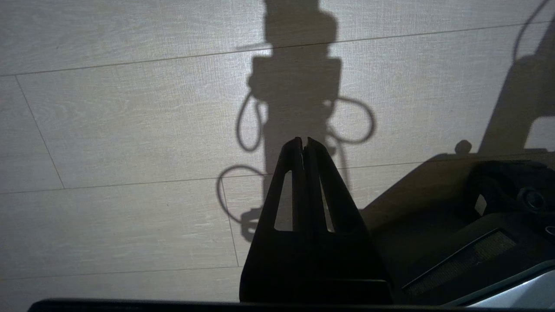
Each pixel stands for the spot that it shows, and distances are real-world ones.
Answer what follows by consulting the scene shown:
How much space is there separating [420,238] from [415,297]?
0.566 ft

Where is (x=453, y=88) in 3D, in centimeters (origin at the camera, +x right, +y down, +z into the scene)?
(26.3, -10.7, 42.0)

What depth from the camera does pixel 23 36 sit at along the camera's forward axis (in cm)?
40.6

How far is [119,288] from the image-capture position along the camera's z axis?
59.4 centimetres

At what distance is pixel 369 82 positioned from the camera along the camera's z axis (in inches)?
16.55

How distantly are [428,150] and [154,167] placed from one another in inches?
18.04

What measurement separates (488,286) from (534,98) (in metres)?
0.33

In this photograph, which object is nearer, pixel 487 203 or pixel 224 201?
pixel 487 203

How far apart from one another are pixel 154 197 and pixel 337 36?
40.5 cm

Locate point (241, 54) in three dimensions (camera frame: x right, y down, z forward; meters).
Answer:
(-0.054, -0.152, 0.409)

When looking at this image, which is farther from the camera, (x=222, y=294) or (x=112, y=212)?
(x=222, y=294)

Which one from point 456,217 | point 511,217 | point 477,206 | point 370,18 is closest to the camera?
point 511,217

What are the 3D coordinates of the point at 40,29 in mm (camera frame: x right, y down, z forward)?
(-341, -186, 402)

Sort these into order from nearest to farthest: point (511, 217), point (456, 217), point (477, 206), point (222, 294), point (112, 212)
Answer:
point (511, 217)
point (477, 206)
point (456, 217)
point (112, 212)
point (222, 294)

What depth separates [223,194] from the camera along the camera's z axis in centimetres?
49.7

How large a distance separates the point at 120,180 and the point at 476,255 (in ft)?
1.72

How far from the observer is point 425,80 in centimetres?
41.7

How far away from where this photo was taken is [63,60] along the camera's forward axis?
417mm

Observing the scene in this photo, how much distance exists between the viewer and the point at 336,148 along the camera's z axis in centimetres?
46.1

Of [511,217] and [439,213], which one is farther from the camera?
[439,213]

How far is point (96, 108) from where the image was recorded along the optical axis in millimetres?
443

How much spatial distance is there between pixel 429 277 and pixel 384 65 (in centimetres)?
28.6

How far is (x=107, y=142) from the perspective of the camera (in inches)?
18.30
